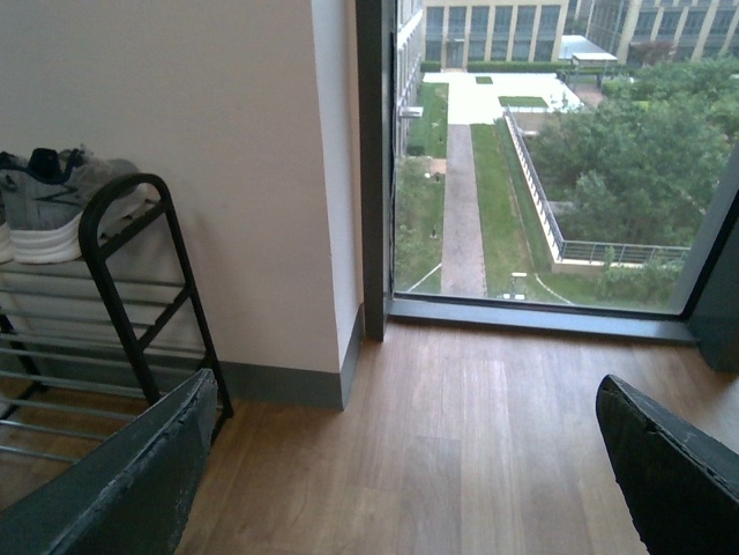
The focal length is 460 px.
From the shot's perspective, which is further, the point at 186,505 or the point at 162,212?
the point at 162,212

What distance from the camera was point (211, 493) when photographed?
2.756ft

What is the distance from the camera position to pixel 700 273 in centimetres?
108.0

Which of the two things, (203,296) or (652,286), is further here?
(652,286)

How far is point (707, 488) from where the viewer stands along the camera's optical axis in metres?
0.071

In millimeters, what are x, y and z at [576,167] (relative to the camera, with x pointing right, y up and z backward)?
(456, 255, -1008)

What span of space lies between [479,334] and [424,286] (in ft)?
0.636

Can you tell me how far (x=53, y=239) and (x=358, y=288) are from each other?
0.578 metres

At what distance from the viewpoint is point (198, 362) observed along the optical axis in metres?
0.950

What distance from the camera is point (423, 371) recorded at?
3.552 feet

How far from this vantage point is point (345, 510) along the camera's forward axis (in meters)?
0.810

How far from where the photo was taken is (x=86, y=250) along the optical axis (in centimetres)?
55.2

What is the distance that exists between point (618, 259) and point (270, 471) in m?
0.938

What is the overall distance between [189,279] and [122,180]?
0.249 meters

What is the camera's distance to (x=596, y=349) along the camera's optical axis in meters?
1.137

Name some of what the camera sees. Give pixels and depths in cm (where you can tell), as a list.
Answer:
- rack [127,289]
- shoe [52,209]: 58.3 cm

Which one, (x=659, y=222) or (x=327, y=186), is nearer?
(x=327, y=186)

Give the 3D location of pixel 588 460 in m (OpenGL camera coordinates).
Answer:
(0.420, -0.342, -0.879)
